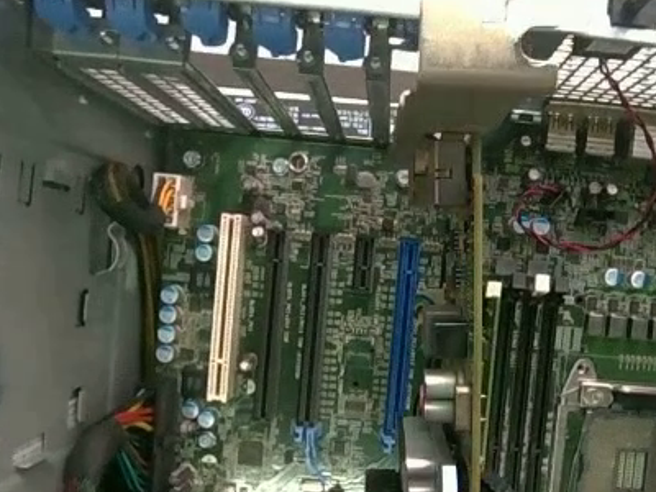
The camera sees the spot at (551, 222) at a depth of 12 in.
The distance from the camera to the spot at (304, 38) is 8 in.
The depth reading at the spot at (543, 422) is 11 in.
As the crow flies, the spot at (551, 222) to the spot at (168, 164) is 7 in.
